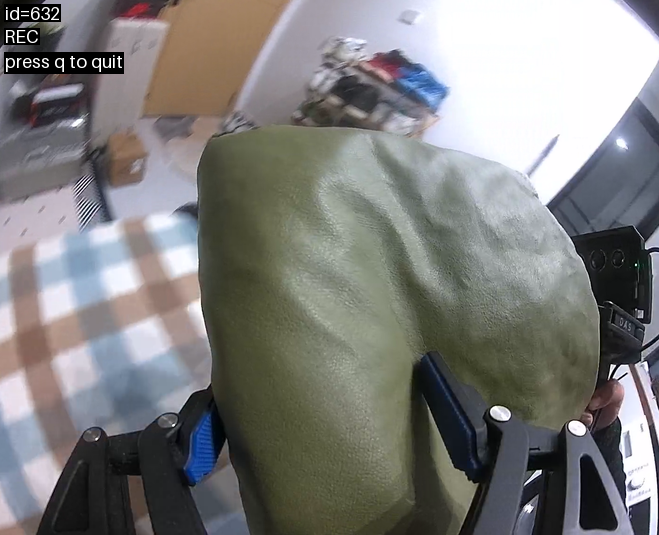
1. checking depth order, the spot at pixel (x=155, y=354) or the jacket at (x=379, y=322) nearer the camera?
jacket at (x=379, y=322)
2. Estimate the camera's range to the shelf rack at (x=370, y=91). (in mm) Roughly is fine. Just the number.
1111
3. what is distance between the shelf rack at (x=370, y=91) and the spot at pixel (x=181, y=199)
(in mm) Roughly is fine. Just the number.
956
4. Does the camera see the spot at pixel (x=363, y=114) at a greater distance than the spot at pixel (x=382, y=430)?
yes
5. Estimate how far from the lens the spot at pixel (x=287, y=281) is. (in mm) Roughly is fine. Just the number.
93
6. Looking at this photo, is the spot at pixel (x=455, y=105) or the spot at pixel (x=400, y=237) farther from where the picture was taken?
spot at pixel (x=455, y=105)
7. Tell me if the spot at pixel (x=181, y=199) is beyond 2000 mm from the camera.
no
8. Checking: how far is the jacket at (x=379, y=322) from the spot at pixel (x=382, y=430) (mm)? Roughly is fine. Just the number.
39
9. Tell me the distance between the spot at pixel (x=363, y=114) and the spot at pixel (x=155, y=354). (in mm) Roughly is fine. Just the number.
1197
